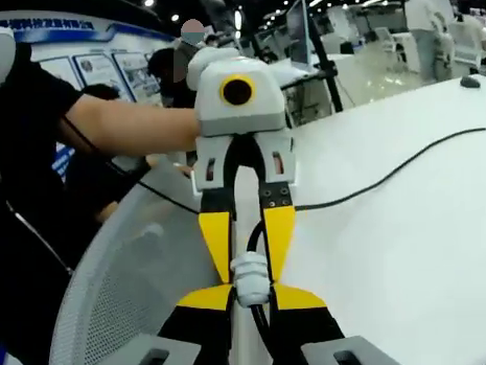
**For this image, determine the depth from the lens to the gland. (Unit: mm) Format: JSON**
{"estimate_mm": 109}

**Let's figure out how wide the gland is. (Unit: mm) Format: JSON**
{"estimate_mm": 18}

